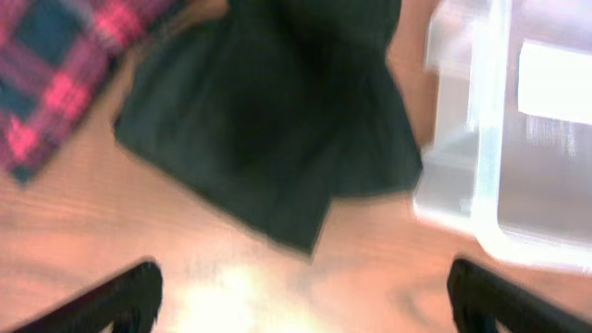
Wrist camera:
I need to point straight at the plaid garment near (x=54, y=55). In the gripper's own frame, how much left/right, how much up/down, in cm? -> left 20.5 / up 4.7
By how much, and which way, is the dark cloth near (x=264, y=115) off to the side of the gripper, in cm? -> left 3.0
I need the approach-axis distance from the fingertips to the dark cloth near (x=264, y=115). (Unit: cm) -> 19.3
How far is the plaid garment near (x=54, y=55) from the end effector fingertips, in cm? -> 28.7
